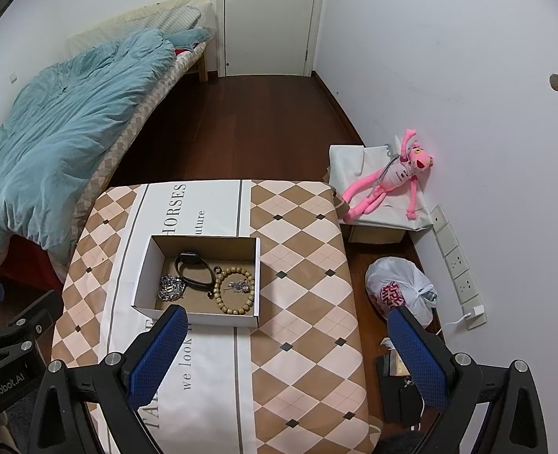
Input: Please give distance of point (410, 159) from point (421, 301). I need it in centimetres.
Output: I'd say 49 centimetres.
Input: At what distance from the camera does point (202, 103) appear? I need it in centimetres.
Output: 166 centimetres from the camera.
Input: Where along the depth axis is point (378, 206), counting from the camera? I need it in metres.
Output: Approximately 0.84 metres.
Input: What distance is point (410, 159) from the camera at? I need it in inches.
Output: Its depth is about 29 inches.
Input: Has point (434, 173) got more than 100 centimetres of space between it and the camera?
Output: nope
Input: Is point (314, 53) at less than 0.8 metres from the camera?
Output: nope
